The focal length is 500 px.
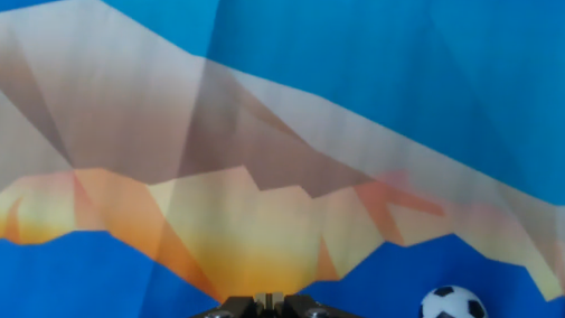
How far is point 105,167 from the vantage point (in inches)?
11.85

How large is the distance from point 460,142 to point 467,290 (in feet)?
0.277

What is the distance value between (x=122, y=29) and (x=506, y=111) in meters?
0.234

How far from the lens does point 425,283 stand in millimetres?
292

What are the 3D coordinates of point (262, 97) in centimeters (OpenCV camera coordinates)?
(-1.2, -3.7, 30.3)

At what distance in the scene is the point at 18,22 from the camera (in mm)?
310

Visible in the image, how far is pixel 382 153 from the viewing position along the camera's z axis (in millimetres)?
299

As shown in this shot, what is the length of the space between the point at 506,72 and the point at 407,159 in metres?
0.078

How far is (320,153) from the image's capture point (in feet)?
0.983

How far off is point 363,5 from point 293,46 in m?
0.049

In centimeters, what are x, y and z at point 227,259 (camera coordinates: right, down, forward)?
(-3.2, 5.9, 29.5)

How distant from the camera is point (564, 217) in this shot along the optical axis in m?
0.292

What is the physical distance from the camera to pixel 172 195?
29.9cm

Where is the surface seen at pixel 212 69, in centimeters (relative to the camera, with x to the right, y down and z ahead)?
(-4.3, -5.4, 30.5)

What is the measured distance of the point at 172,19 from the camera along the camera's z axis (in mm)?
308

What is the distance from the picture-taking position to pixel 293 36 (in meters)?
0.306

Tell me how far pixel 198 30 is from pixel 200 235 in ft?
0.405

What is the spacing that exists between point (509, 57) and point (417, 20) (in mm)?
58
